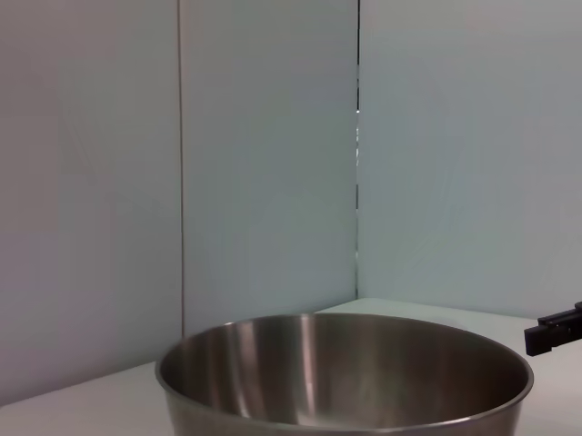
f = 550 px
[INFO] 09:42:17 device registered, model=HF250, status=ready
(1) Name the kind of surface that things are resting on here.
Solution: A plain white tabletop
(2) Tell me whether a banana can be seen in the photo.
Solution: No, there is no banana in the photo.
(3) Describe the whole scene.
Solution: A shiny, round metal bowl sits on a white surface, with its lower part cut off by the bottom of the photo. Behind it stand pale, plain panels with narrow gaps between them. A black gripper part pokes in from the right edge.
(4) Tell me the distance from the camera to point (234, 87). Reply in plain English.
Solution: Looking through the camera, point (234, 87) is about 72.5 cm away.
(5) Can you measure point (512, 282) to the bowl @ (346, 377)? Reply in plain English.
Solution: The vector from point (512, 282) to the bowl @ (346, 377) has a length of 49.3 cm.
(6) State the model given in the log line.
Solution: The model given in the log line is HF250.
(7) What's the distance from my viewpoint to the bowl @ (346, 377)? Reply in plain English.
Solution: From the viewpoint of this photo, the bowl @ (346, 377) is 42.7 cm away.
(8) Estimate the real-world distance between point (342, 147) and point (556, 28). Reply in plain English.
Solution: The Euclidean distance from point (342, 147) to point (556, 28) measures 34.9 cm.
